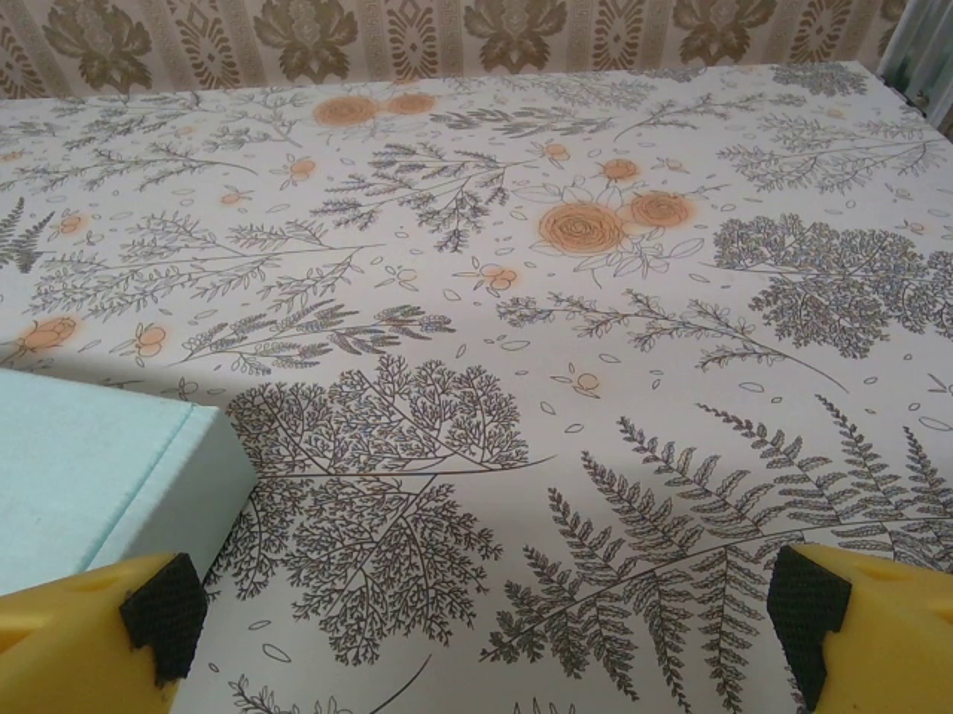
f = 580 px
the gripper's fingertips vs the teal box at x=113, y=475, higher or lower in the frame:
lower
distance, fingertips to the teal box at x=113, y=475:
10.6 cm
